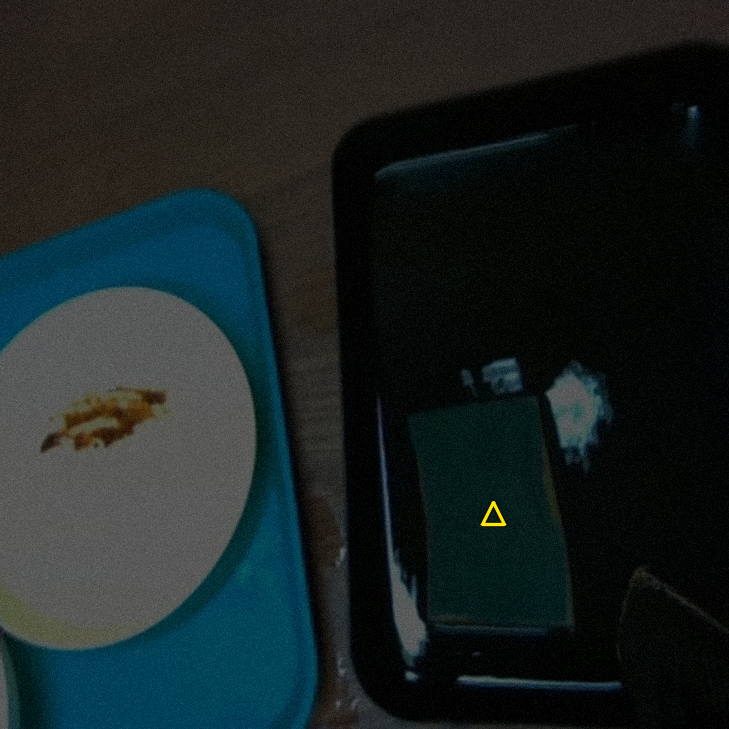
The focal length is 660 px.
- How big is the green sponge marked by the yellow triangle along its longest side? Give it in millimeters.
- 95mm.
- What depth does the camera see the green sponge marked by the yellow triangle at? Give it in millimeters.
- 281mm.
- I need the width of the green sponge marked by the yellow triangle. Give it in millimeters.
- 56mm.
